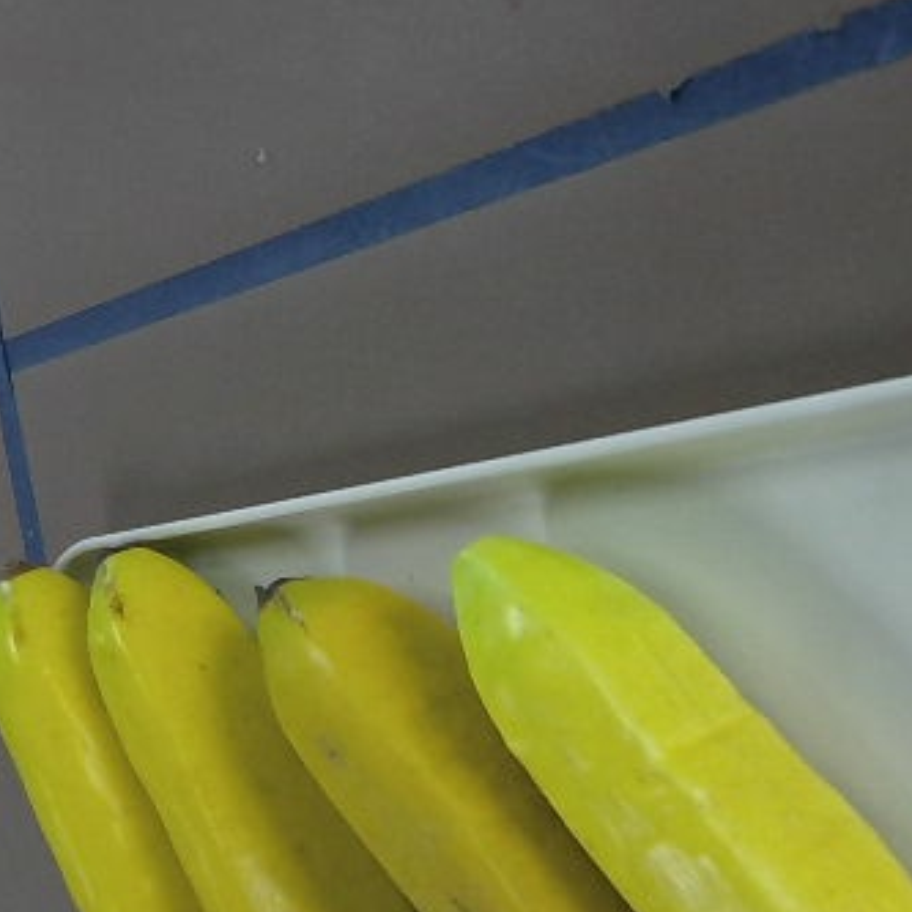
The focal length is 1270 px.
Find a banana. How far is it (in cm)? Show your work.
Pixel: (738, 855)
Endpoints: (599, 865), (770, 724)
Size in pixels = √((770 - 599)² + (865 - 724)²) = 222 px
Actual size ≈ 3.7 cm
Distance from the camera = focal length × actual size / size in pixels = 1270 × 3.7 / 222 = 21.2 cm
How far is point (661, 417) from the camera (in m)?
0.242
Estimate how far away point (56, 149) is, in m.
0.351
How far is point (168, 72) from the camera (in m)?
0.320
